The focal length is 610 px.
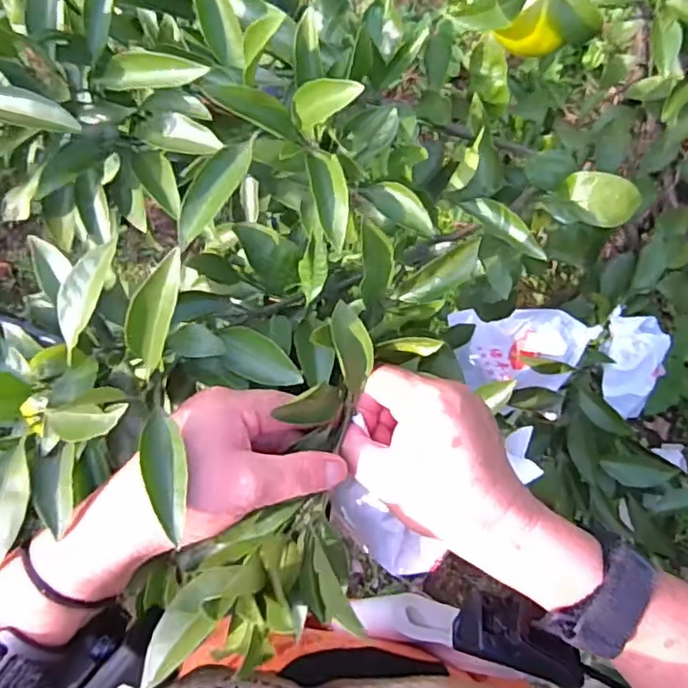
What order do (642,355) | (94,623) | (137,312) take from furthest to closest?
(642,355)
(94,623)
(137,312)

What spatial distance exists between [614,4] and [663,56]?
0.115m

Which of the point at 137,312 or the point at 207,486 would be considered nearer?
the point at 137,312

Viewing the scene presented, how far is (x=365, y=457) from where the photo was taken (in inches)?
12.73

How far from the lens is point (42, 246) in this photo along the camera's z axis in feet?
0.980

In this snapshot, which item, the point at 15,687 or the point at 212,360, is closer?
the point at 15,687

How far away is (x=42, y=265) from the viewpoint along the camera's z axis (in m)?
0.298

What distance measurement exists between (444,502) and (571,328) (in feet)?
1.587

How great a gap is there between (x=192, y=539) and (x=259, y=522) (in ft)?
0.165

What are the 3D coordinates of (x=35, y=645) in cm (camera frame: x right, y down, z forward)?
(-13.5, 13.2, 27.0)

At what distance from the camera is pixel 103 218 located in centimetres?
37.8

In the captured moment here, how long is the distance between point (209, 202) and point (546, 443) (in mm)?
484

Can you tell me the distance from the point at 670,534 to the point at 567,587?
1.412 feet

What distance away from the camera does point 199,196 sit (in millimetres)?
328

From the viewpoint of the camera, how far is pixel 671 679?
289 millimetres

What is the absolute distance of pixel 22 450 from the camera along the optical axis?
281mm

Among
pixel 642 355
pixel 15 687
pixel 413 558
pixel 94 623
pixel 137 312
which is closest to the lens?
pixel 137 312

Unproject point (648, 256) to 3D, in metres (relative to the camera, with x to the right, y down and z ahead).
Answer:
(0.352, -0.101, 0.696)

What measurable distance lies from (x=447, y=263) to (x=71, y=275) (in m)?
0.210

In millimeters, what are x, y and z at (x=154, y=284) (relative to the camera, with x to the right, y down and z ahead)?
(-72, -23, 234)

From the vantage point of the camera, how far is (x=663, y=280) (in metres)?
0.708

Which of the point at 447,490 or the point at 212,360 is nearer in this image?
the point at 447,490

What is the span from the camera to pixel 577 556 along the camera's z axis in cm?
29.5
